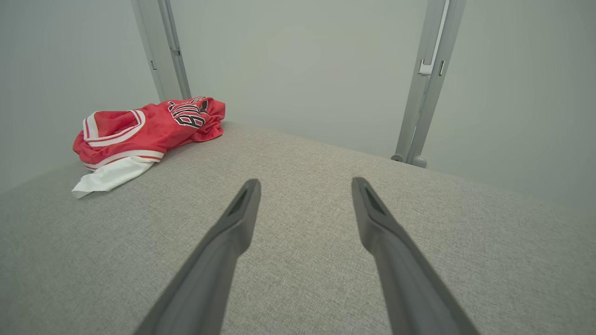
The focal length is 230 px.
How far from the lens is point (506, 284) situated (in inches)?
7.72

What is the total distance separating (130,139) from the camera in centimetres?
40.8

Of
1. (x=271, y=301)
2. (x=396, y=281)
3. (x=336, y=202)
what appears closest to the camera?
(x=396, y=281)

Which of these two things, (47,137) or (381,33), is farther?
(47,137)

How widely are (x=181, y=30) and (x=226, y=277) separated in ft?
3.803

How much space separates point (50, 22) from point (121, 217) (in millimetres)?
850

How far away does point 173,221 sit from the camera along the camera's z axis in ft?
0.894

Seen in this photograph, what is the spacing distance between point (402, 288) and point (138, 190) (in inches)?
14.51

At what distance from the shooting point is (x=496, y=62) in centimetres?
49.1

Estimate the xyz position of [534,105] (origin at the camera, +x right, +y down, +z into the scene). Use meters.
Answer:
(0.531, -0.139, 0.485)

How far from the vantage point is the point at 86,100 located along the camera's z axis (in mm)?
791

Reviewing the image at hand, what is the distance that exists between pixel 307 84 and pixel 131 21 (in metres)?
0.748

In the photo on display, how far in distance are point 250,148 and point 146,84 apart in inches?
31.79

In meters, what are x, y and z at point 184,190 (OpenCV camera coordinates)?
(-0.160, 0.033, 0.323)

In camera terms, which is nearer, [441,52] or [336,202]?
[336,202]

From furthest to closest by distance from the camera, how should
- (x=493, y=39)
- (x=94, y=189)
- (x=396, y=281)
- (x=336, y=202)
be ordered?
(x=493, y=39) > (x=94, y=189) > (x=336, y=202) > (x=396, y=281)

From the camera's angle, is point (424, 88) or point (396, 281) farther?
point (424, 88)

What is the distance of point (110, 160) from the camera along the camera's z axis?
36.7cm

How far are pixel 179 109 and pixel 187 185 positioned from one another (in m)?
0.190

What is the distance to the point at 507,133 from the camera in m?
0.537

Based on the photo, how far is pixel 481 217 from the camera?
27.3 centimetres

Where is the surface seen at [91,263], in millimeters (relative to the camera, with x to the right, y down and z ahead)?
(-218, 102, 233)

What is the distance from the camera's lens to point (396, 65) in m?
0.592
